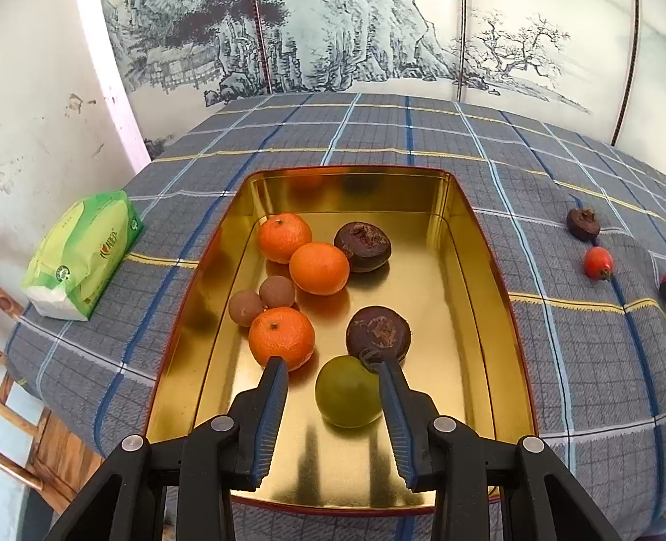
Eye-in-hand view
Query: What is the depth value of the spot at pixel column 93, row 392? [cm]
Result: 16.6 centimetres.
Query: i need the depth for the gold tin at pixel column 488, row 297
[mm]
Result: 169 millimetres.
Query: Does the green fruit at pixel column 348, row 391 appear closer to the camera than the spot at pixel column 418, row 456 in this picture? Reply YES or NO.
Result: NO.
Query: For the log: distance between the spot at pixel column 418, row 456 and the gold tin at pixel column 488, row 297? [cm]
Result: 13.1 centimetres.
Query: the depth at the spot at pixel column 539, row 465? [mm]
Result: 52 millimetres.
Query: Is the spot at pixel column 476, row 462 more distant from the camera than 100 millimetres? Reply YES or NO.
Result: NO.
